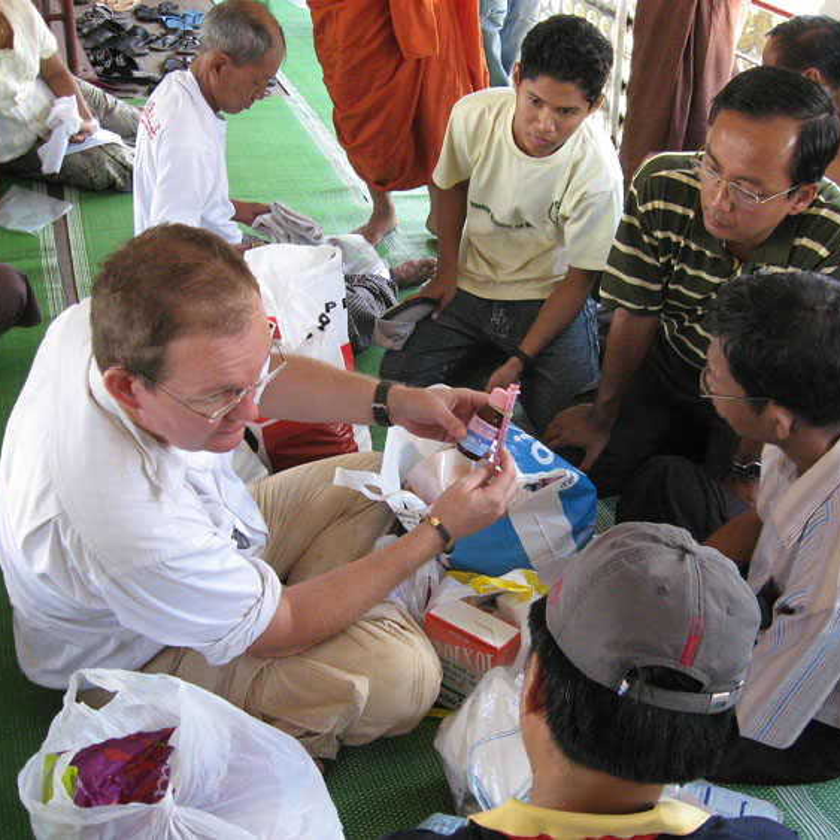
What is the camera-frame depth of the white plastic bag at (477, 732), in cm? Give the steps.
Edges: (488, 671), (499, 806)
Physical size parallel to the image plane ~ 24.5 cm
Size in pixels = sqrt((499 - 488)**2 + (806 - 671)**2) = 135 px
Focal length ~ 900 px
Distance = focal length * physical size / size in pixels = 900 * 24.5 / 135 = 163.3 cm
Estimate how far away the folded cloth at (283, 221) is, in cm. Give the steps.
Edges: (260, 214), (318, 245)
Physical size parallel to the image plane ~ 22.6 cm
Size in pixels = sqrt((318 - 260)**2 + (245 - 214)**2) = 66 px
Distance = focal length * physical size / size in pixels = 900 * 22.6 / 66 = 308.2 cm
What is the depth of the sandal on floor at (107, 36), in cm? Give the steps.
Edges: (84, 44), (124, 27)
Physical size parallel to the image plane ~ 27.1 cm
Size in pixels = sqrt((124 - 84)**2 + (44 - 27)**2) = 43 px
Distance = focal length * physical size / size in pixels = 900 * 27.1 / 43 = 567.2 cm
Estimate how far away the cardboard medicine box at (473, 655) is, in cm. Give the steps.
Edges: (453, 599), (453, 709)
Physical size parallel to the image plane ~ 22.2 cm
Size in pixels = 709 - 599 = 110 px
Distance = focal length * physical size / size in pixels = 900 * 22.2 / 110 = 181.6 cm
